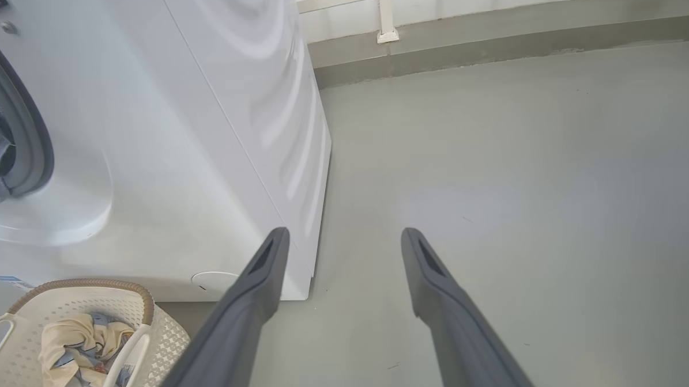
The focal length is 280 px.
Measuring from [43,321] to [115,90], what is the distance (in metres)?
0.493

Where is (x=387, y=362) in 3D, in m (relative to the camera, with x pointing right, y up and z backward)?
(0.057, -0.226, -0.383)

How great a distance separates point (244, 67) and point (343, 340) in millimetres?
380

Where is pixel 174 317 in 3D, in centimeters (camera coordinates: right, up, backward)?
(-29.5, -21.6, -48.3)

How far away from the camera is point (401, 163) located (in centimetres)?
63.6

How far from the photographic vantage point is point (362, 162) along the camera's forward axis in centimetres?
66.7

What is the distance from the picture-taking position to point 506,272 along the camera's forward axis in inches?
17.05

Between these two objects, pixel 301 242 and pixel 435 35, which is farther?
pixel 435 35

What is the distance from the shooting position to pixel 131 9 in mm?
160

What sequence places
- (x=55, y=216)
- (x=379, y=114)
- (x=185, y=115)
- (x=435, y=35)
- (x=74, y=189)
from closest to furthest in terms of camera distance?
(x=185, y=115) < (x=74, y=189) < (x=55, y=216) < (x=379, y=114) < (x=435, y=35)

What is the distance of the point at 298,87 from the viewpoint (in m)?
0.473

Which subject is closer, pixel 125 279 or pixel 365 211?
pixel 125 279

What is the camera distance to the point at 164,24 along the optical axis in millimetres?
185

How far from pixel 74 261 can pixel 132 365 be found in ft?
0.621

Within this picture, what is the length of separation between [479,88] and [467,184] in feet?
1.180

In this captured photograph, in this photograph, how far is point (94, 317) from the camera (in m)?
0.447

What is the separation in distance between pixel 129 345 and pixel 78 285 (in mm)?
196

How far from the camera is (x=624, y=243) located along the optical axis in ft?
1.386

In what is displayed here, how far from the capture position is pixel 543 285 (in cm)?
40.9

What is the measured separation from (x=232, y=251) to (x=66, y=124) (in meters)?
0.201

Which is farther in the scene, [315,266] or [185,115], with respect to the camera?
[315,266]

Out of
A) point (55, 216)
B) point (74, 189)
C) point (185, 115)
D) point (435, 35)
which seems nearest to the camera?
point (185, 115)

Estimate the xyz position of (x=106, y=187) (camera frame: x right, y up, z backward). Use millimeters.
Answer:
(-240, 6, -274)
